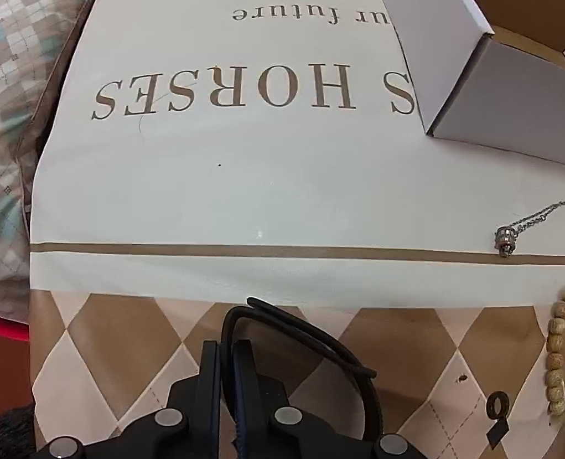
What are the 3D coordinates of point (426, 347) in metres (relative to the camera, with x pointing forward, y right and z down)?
(0.131, 0.064, 0.048)

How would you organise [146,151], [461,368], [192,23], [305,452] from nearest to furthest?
[305,452]
[461,368]
[146,151]
[192,23]

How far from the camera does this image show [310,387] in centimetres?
12.7

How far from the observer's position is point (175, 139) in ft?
0.515

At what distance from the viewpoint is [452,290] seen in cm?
13.7

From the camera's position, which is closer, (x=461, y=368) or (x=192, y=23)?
(x=461, y=368)

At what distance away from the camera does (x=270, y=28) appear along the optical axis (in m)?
0.178

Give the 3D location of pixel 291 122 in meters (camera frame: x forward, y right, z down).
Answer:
(0.159, 0.006, -0.052)

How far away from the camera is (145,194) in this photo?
0.149 meters

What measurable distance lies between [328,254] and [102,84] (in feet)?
0.529

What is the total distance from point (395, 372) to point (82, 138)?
195 mm

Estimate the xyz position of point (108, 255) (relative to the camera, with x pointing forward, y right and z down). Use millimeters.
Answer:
(142, -80, 11)

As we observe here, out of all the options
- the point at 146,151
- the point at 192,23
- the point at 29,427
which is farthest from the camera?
the point at 29,427

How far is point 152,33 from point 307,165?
0.136m

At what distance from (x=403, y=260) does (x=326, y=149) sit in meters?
0.060

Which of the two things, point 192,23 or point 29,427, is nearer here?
point 192,23

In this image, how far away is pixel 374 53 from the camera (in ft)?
0.565

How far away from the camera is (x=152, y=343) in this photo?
0.131 m

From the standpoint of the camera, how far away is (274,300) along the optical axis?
0.448 feet

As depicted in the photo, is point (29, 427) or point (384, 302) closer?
point (384, 302)

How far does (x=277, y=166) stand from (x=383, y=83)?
78 millimetres

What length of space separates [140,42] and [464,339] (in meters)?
0.241

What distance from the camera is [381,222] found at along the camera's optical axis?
0.476 ft
